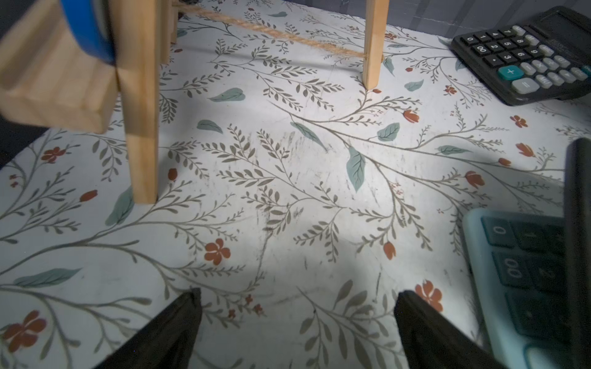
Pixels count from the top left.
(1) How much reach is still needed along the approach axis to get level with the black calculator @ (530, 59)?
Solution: about 0.206 m
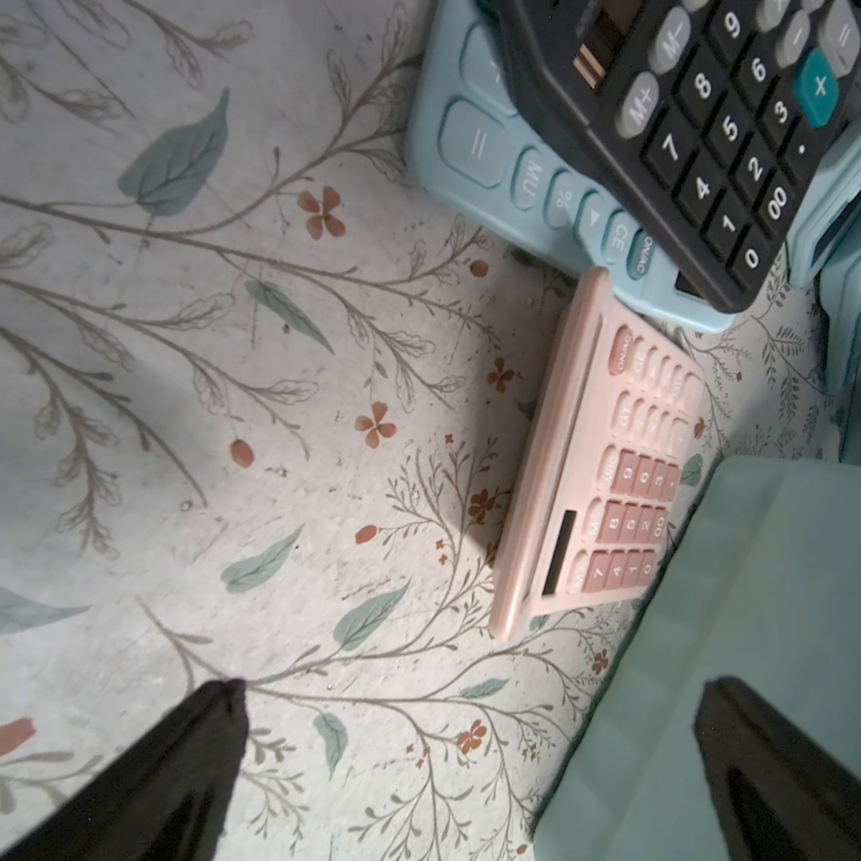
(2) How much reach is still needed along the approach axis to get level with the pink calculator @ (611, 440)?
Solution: about 0.104 m
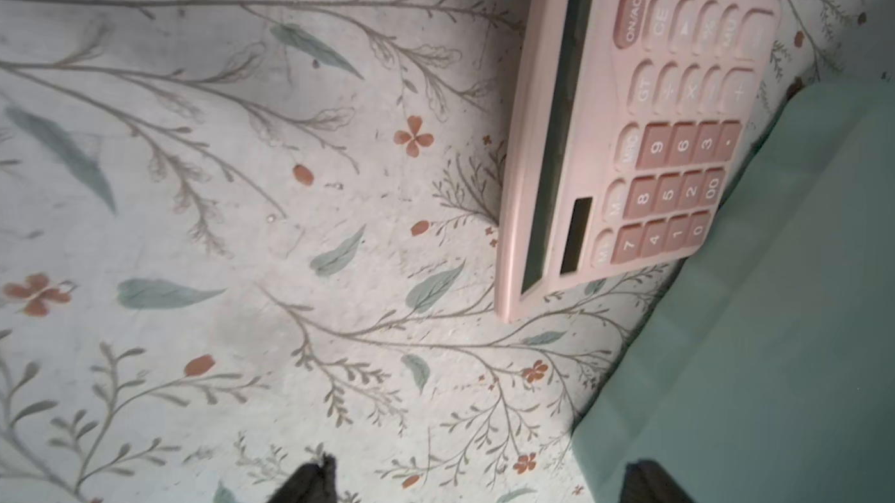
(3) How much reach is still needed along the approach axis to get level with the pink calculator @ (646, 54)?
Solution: about 0.106 m
